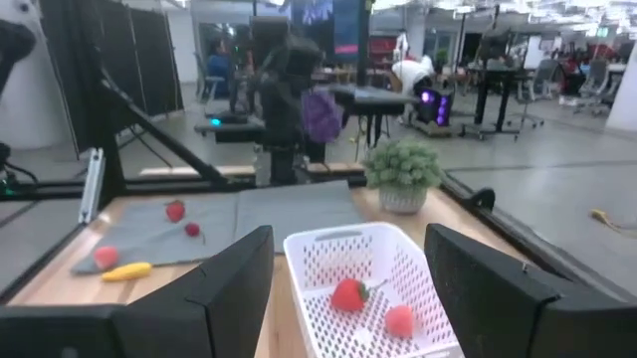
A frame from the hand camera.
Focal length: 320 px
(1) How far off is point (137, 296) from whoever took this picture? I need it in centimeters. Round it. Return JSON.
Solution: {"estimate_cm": 41}
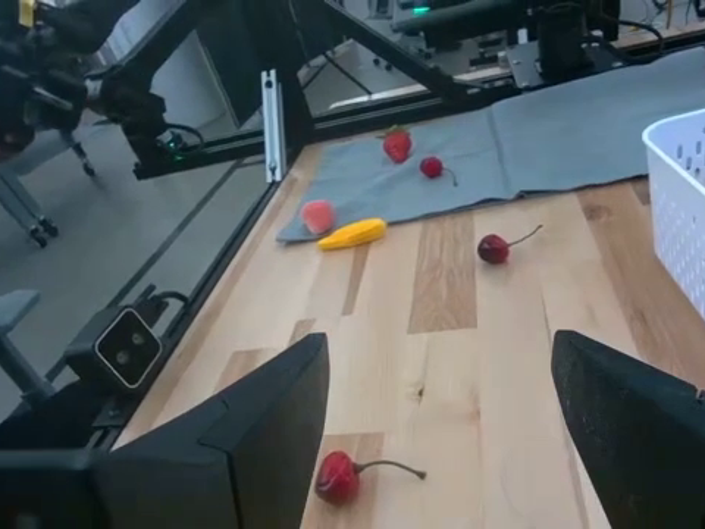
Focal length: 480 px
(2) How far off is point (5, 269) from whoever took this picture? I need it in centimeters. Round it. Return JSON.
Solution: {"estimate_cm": 291}
